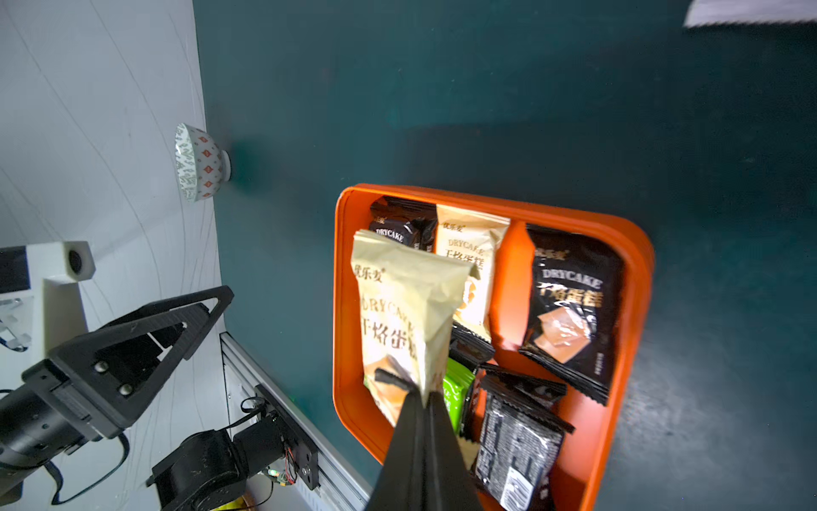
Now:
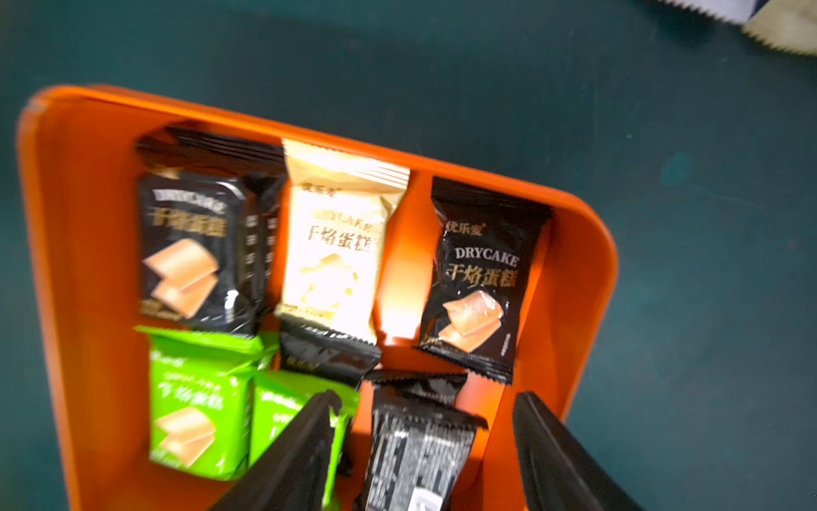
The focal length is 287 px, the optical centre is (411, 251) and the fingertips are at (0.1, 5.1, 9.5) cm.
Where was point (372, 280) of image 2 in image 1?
[485, 290]
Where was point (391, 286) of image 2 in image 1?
[505, 299]
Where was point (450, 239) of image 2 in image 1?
[538, 261]
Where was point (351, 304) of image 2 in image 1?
[472, 307]
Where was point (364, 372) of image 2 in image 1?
[480, 362]
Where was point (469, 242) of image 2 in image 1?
[554, 265]
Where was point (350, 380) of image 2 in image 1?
[470, 364]
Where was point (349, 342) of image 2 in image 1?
[472, 337]
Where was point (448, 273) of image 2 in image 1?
[538, 289]
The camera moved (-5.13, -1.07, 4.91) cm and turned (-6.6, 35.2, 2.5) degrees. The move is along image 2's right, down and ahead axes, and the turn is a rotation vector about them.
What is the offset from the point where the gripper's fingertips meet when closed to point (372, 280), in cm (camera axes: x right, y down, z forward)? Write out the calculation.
In image 1: (485, 290)
Lens distortion: small
Without the rotation = (485, 290) rotated by (6.6, -35.2, -2.5) degrees = (303, 257)
Disparity in x = 303 − 372 = -69 px
Pixels from centre = 303 − 411 = -108 px
Depth = (focal length × move right − pixels from centre × move ahead) / disparity = (287 × (-5.13) − (-108) × 4.91) / (-69) = (-1472.31 − (-530.28)) / (-69) = -942.03 / (-69) = 13.7 cm
Right of the camera = (x − centre x) × depth / focal length = (372 − 411) × 13.7 / 287 = -1.9 cm
Down from the camera = (y − centre y) × depth / focal length = (280 − 251) × 13.7 / 287 = 1.4 cm
Offset = (right, down, depth) − fingertips = (-1.9, 1.4, 13.7) − (0.1, 5.1, 9.5) = (-2.0, -3.7, 4.2) cm
Is that point where the fingertips would close? no
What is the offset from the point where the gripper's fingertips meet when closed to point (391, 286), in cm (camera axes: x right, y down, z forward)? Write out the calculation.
In image 1: (505, 299)
Lens distortion: small
Without the rotation = (505, 299) rotated by (6.6, -35.2, -2.5) degrees = (324, 264)
Disparity in x = 324 − 391 = -67 px
Pixels from centre = 324 − 411 = -87 px
Depth = (focal length × move right − pixels from centre × move ahead) / disparity = (287 × (-5.13) − (-87) × 4.91) / (-67) = (-1472.31 − (-427.17)) / (-67) = -1045.14 / (-67) = 15.6 cm
Right of the camera = (x − centre x) × depth / focal length = (391 − 411) × 15.6 / 287 = -1.1 cm
Down from the camera = (y − centre y) × depth / focal length = (286 − 251) × 15.6 / 287 = 1.9 cm
Offset = (right, down, depth) − fingertips = (-1.1, 1.9, 15.6) − (0.1, 5.1, 9.5) = (-1.2, -3.2, 6.1) cm
Is that point where the fingertips would close? no
